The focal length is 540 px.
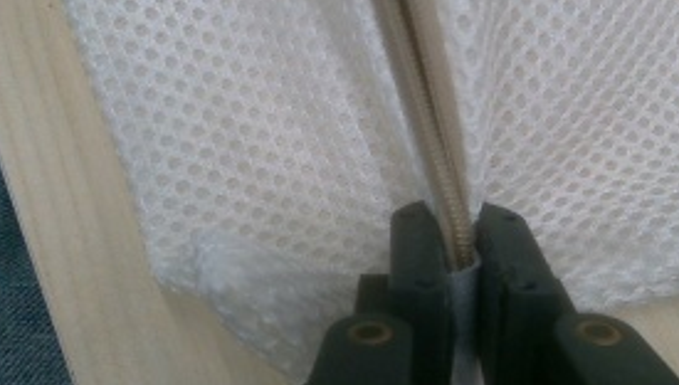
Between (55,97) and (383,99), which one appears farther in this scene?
(55,97)

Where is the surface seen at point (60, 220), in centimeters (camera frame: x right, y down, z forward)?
(-5.6, 0.6, 11.6)

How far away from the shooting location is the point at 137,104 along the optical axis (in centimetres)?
9.6

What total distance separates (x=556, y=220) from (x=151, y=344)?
0.267 feet

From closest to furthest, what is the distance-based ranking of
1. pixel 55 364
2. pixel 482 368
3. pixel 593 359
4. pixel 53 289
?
pixel 593 359, pixel 482 368, pixel 53 289, pixel 55 364

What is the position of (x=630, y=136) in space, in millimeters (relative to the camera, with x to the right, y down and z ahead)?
(54, -10, 94)

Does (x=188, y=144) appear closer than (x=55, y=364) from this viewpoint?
Yes

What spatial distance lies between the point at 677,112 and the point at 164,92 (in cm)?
9.2

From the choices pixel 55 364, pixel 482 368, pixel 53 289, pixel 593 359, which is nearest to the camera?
pixel 593 359

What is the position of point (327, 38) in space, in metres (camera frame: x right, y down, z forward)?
(-0.002, -0.026, 0.093)

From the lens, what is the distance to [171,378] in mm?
108

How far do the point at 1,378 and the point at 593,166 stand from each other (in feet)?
0.478

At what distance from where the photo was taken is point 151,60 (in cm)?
9.7

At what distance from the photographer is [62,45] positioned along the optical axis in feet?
0.402

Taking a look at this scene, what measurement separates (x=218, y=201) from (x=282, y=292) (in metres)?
0.019

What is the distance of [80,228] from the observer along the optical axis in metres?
0.115

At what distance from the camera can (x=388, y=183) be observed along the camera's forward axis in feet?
0.300

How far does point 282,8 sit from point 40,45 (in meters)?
0.060

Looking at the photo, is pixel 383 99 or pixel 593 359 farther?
pixel 383 99

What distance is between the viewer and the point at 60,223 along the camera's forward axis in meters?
0.116

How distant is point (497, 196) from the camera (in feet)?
0.304

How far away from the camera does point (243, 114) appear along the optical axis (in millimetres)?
94

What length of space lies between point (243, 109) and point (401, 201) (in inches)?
1.22
